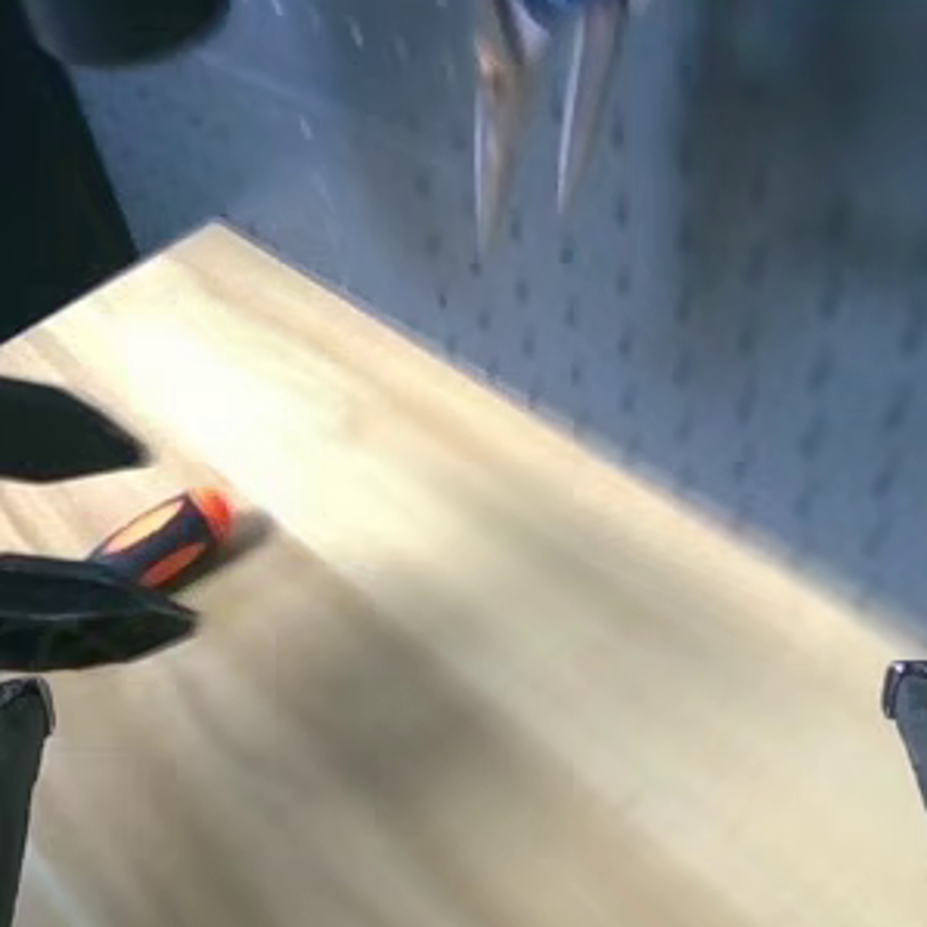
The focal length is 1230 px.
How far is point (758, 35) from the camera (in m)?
0.272
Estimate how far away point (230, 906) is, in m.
0.353
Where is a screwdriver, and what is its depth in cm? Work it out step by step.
Pixel: (165, 528)
Edge pixels: (146, 509), (193, 574)
Apparent size = √((193 - 146)² + (574 - 509)²) = 80 px
Physical size ≈ 3.0 cm
Depth = focal length × physical size / apparent size = 1230 × 3.0 / 80 = 46.1 cm
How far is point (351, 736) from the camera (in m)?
0.382
